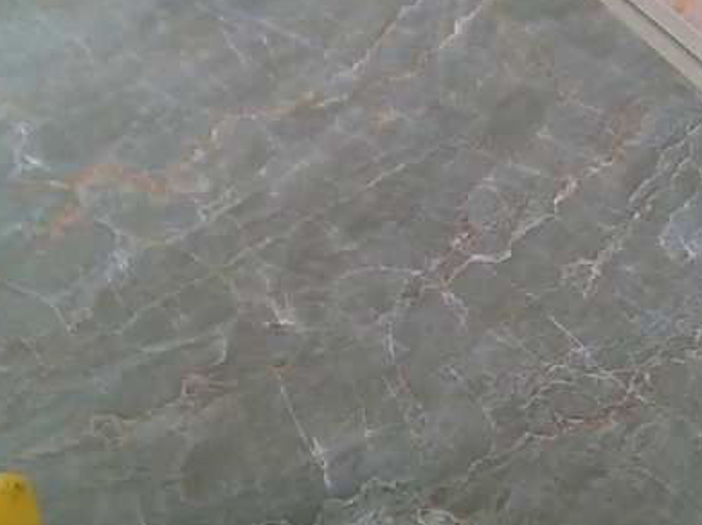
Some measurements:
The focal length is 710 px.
[request] The point at (130, 338) is how far from the camera?
[reply] 0.186 metres
[request] how about the point at (215, 135), is it farther than 0.46 metres from the camera
[reply] no
[request] What's the distance to the point at (463, 477) from the camera position?
[reply] 0.161 metres
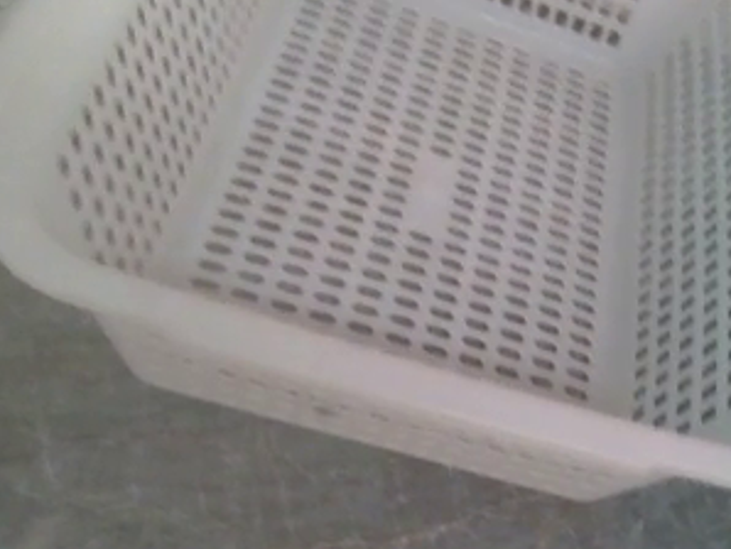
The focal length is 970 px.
[request] The point at (182, 72) is how far from the camera?
[reply] 0.401 metres
[request] how about the point at (619, 219), is it farther than 0.2 metres from the camera
[reply] yes
[request] What's the distance to the point at (587, 540) from the camera position?
[reply] 0.365 metres
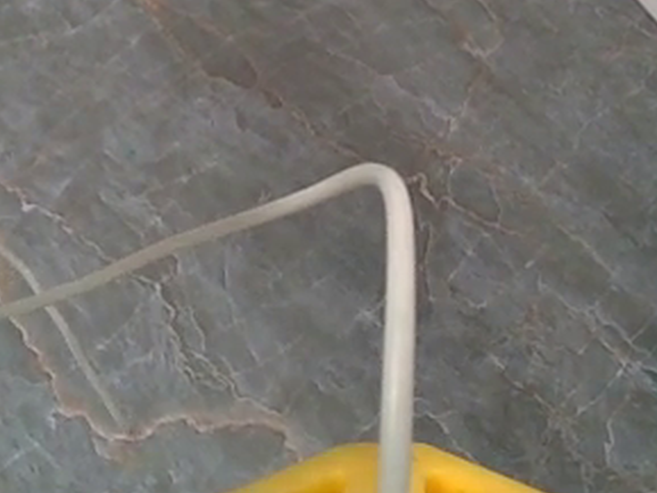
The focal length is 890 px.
[request] The point at (551, 198) is how far from the camera?
[reply] 0.291 metres
[request] how about the point at (112, 80), is it farther than 0.4 metres from the camera
[reply] no
[request] What's the distance to the point at (346, 12) from the camera position?
[reply] 0.332 metres
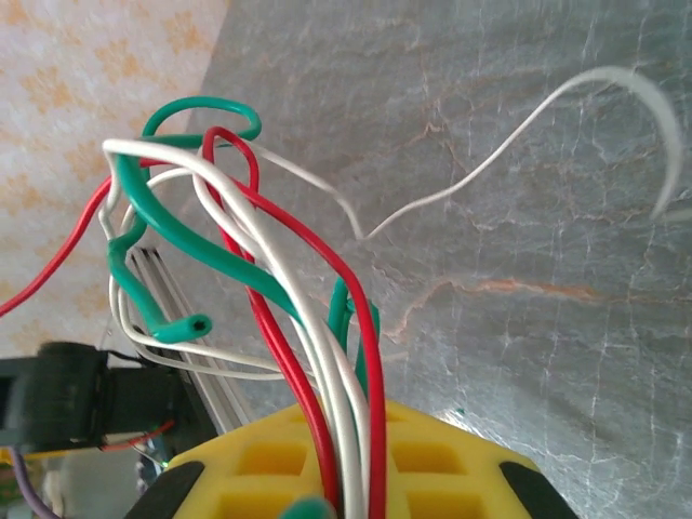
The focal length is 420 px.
[request] The point at (594, 147) is how far from the camera?
[reply] 0.178 metres
[request] how about the point at (497, 277), is it farther than 0.09 metres from the camera
[reply] yes
[request] What's the distance to the point at (642, 356) from the camera position?
[reply] 0.151 metres
